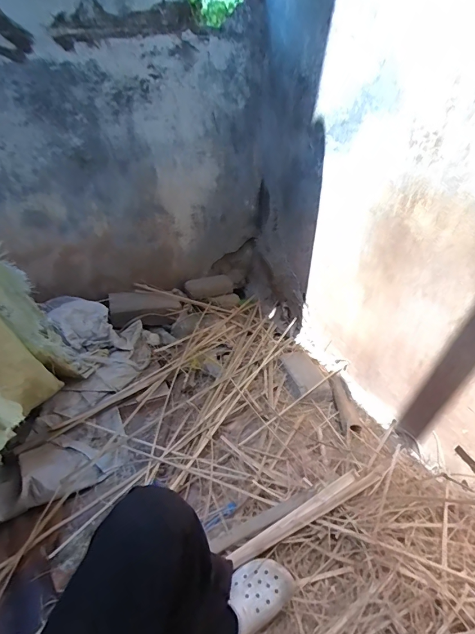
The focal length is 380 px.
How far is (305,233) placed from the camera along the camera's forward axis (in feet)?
4.377

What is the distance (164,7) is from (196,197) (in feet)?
1.907

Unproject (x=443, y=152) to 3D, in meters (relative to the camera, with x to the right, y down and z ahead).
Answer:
(0.431, -0.344, 0.788)

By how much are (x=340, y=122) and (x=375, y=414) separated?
34.26 inches

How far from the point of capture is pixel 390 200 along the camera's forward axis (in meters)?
0.939

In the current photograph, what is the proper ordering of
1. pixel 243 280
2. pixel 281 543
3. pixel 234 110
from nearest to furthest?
pixel 281 543
pixel 234 110
pixel 243 280

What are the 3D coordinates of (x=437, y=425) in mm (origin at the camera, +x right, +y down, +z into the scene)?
(521, 283, 985)

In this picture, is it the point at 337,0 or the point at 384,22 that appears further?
the point at 337,0

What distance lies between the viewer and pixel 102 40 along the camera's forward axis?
1.108 metres

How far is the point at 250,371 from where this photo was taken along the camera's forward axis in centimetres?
130.6

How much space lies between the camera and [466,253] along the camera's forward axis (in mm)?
794

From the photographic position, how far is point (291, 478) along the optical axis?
3.114ft

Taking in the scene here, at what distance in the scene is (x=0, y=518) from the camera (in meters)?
0.839

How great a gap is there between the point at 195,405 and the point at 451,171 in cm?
91.2

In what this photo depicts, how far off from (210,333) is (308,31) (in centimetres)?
100.6

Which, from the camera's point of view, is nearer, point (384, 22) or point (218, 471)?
point (384, 22)

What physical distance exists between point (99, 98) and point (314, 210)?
2.464ft

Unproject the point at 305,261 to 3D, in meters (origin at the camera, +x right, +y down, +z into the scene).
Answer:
(0.252, -0.204, 1.387)

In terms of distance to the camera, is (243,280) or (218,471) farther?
(243,280)

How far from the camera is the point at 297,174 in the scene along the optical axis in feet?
4.233

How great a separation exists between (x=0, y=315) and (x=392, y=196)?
93.5 centimetres

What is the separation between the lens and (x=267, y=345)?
4.655 feet

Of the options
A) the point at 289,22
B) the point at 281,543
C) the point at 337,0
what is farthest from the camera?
the point at 289,22
